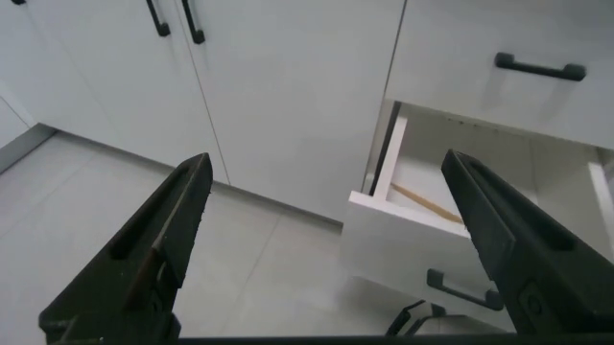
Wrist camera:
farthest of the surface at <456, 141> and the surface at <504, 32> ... The surface at <456, 141>
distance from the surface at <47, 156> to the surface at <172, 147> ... 57.1 cm
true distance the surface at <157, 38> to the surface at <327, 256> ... 66.0 cm
